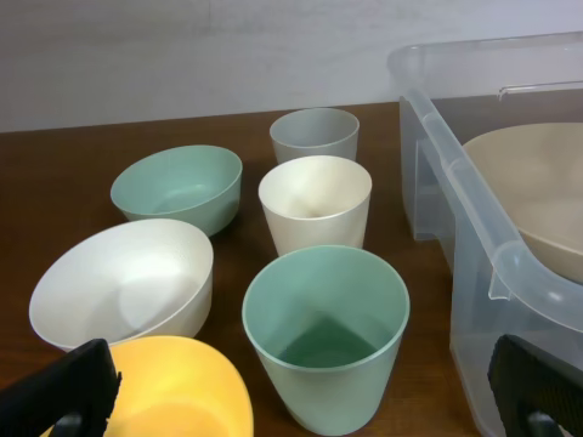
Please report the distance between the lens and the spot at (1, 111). Approx. 62.6 cm.
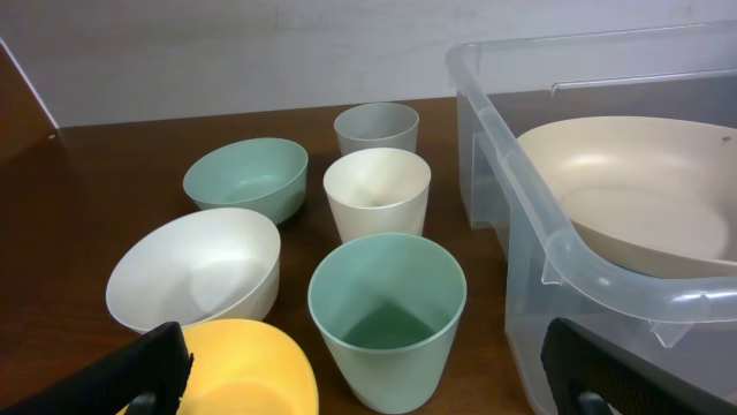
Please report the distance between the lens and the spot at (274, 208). Approx. 34.4 cm.
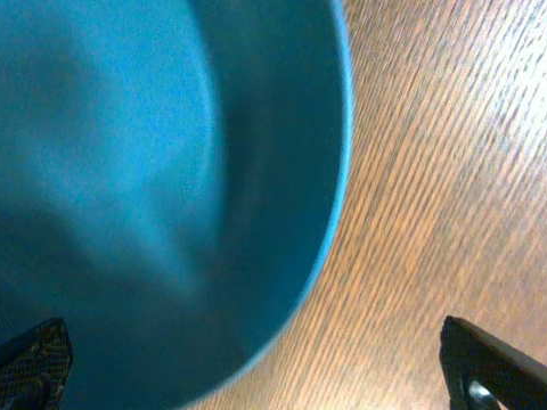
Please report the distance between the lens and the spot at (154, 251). Approx. 14.5 cm.
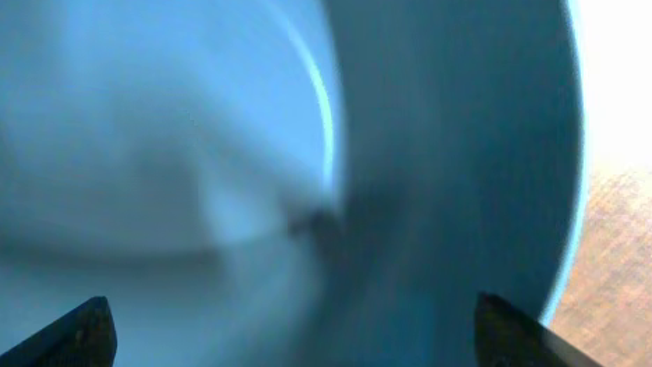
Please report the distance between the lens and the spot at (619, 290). Approx. 15.0 cm.
